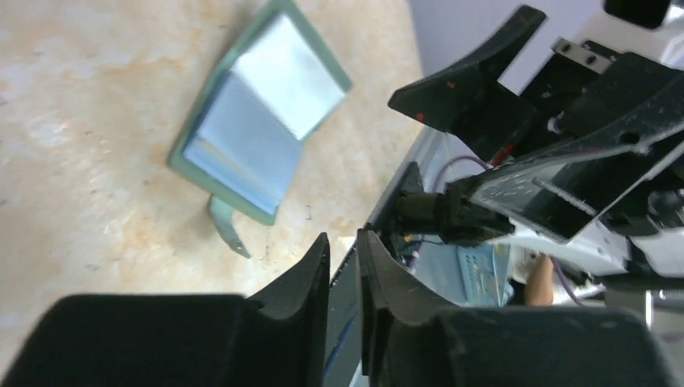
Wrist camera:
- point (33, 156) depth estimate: 16.2 centimetres
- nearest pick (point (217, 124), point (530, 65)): point (217, 124)
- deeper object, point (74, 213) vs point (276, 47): point (276, 47)
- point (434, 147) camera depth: 68.4 centimetres
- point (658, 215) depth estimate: 27.9 centimetres
